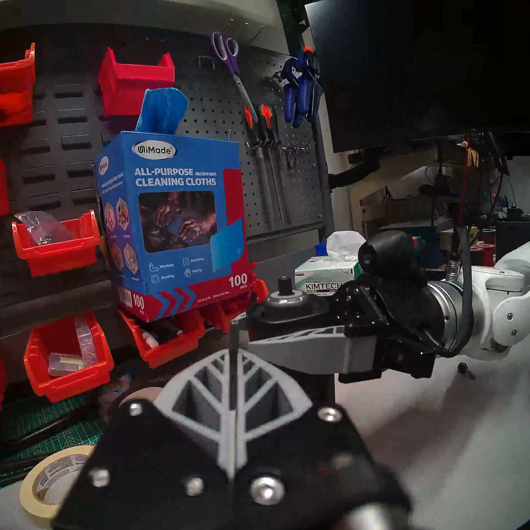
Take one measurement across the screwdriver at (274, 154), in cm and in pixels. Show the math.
Physical span ≈ 24.8 cm
Endpoints: (266, 105), (282, 202)
Span in pixels = sqrt((282 - 266)^2 + (202 - 105)^2) = 98 px
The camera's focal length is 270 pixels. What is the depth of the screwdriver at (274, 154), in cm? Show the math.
Distance from the camera = focal length * physical span / span in pixels = 270 * 24.8 / 98 = 68.3 cm
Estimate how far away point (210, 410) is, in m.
0.09
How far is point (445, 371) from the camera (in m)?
0.38
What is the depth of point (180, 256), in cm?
36.7
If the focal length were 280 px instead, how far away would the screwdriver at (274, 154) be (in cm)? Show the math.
Distance from the camera = focal length * physical span / span in pixels = 280 * 24.8 / 98 = 70.9 cm
